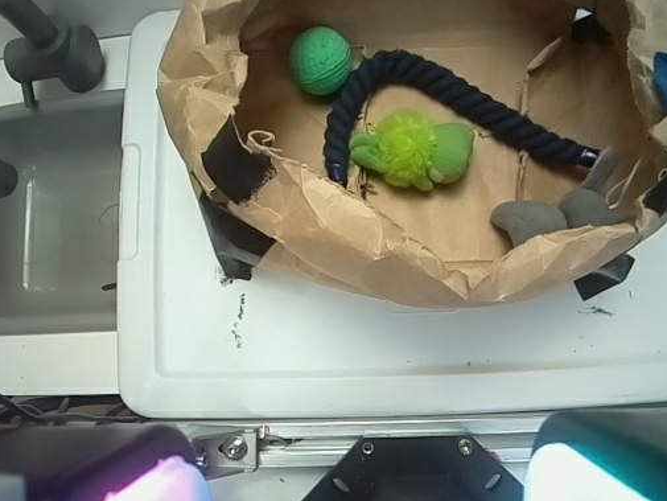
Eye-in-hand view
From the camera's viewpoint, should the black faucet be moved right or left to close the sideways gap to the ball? Right
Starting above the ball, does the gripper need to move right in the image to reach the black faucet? No
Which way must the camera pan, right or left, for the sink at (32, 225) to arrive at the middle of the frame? Left
